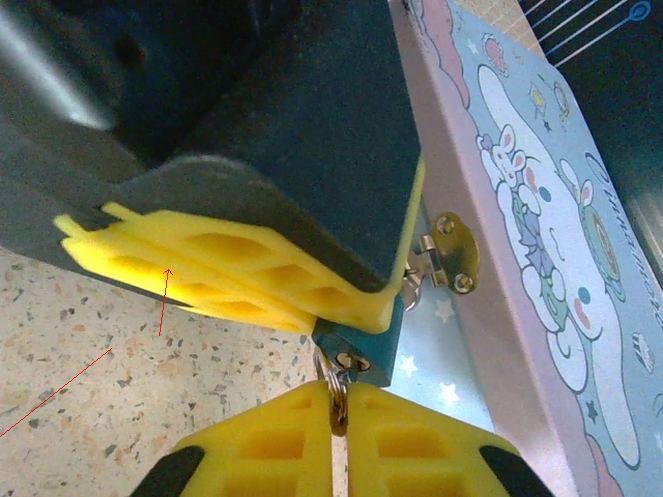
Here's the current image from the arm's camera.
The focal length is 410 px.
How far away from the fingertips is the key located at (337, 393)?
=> roughly 0.007m
